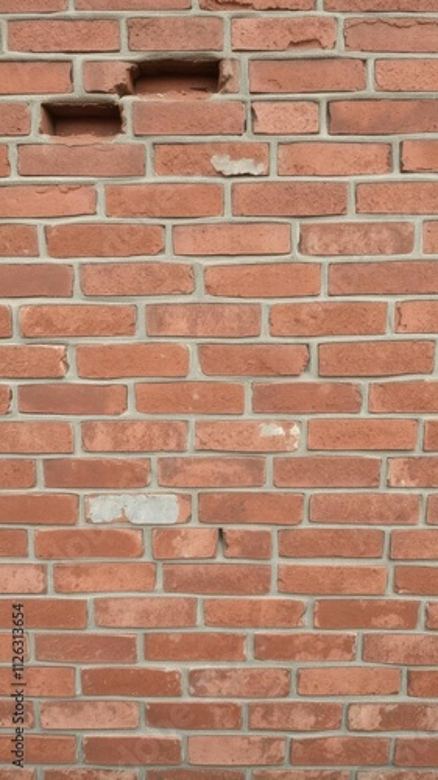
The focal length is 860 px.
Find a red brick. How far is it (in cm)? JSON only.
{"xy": [81, 159], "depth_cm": 139.8}
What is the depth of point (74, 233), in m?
1.41
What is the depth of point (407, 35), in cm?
137.4
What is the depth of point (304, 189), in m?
1.40
